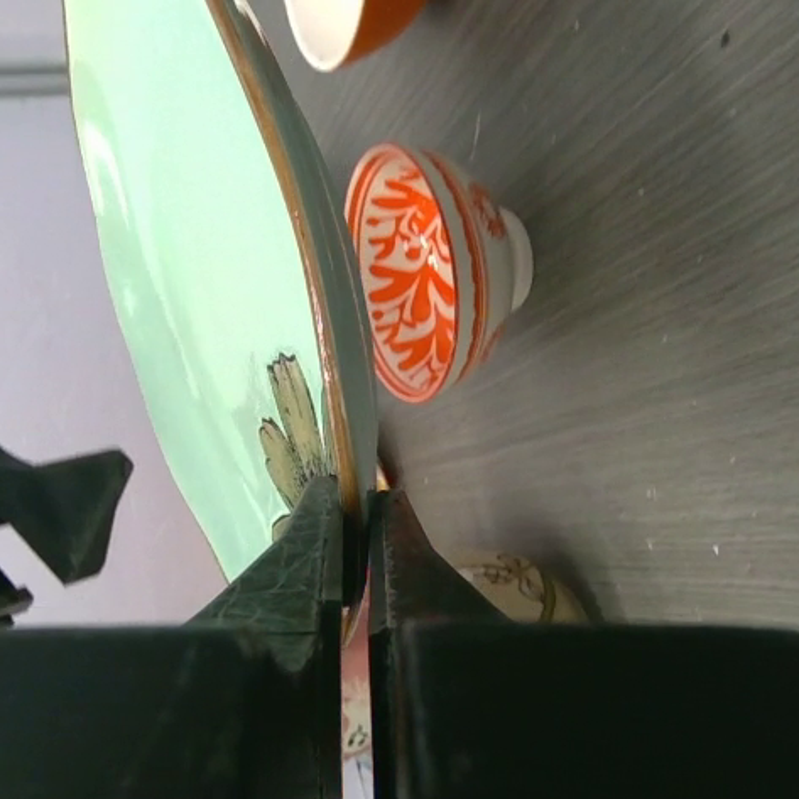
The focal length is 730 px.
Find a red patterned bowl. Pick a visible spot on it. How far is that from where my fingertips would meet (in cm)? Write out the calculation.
Where the fingertips would meet: at (361, 503), depth ≈ 14.9 cm
Red patterned bowl: at (472, 252), depth ≈ 27.8 cm
Forward = object depth - fingertip depth = 27.8 - 14.9 = 12.9 cm
Right of the fingertips ≈ 3.9 cm
Down from the fingertips ≈ -8.0 cm
Distance = √(forward² + right² + down²) = √(12.9² + 3.9² + (-8.0)²) = 15.7 cm
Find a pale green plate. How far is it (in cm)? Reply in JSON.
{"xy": [228, 260], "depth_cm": 19.4}
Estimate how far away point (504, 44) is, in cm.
31.2
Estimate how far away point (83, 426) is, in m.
0.748
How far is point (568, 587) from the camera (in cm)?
34.9
